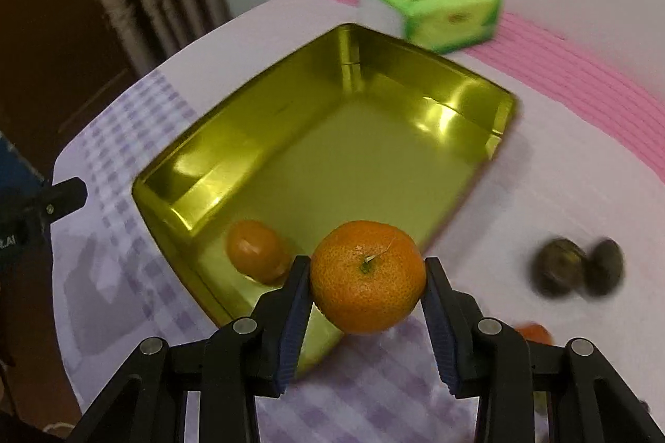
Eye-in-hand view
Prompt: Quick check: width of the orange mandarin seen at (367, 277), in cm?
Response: roughly 3.7cm

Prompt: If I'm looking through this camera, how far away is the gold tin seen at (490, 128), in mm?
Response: Close to 246mm.

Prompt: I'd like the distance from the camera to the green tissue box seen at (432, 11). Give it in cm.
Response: Roughly 26.6cm.

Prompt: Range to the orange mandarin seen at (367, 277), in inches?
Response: Approximately 3.7in.

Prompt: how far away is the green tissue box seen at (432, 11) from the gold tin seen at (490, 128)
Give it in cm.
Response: About 12.4cm.

